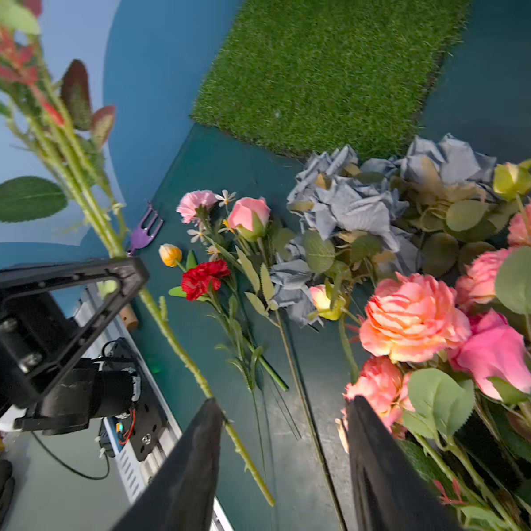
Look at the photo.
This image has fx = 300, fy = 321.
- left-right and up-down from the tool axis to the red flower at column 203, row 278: left: 0.12 m, then down: 0.14 m
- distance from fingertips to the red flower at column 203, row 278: 0.36 m
